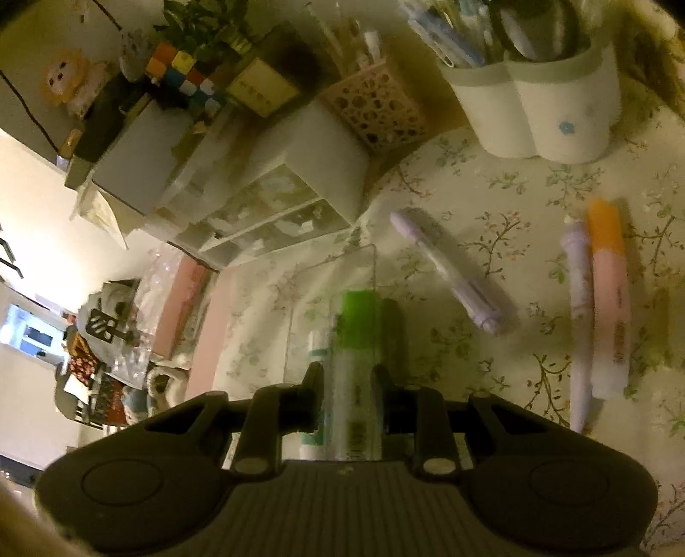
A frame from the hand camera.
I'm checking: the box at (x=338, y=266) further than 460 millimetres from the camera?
Nope
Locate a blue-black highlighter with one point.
No blue-black highlighter in this image
